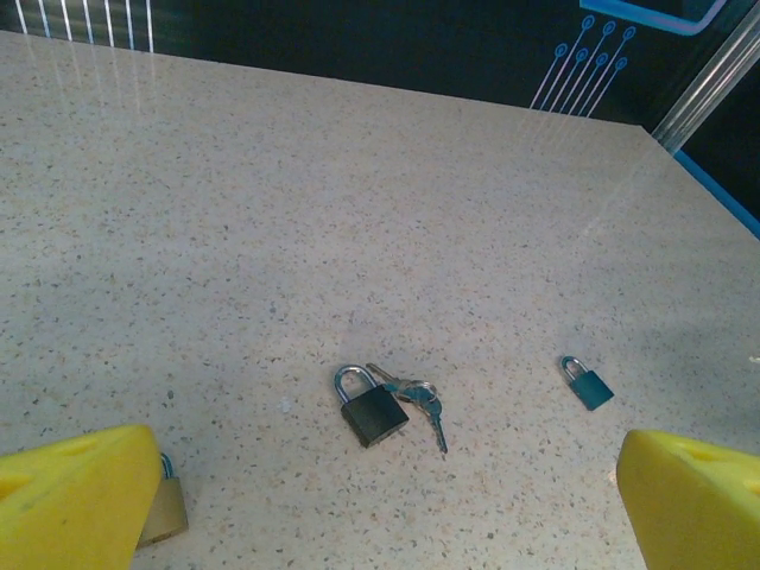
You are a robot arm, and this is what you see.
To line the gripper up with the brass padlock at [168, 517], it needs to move 10.1 centimetres left.
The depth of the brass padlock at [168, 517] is 21.3 centimetres.
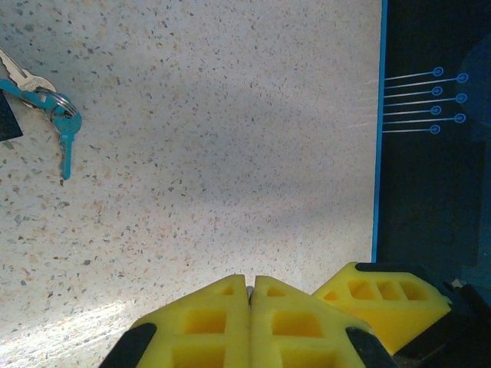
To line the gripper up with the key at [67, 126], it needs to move 9.7 centimetres left.
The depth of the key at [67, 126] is 15.7 centimetres.
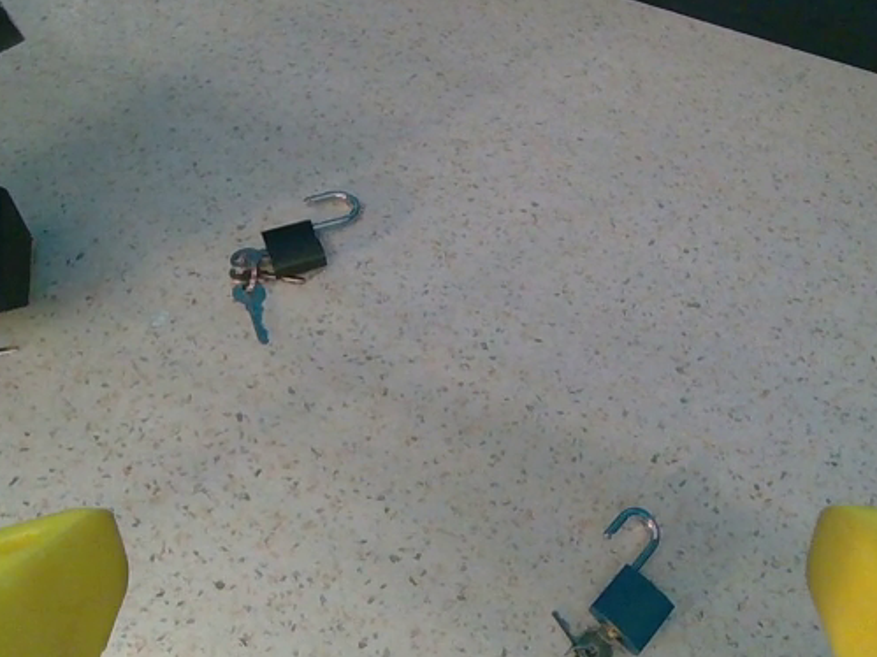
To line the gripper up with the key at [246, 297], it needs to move 11.1 centimetres left.
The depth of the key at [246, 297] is 35.9 centimetres.
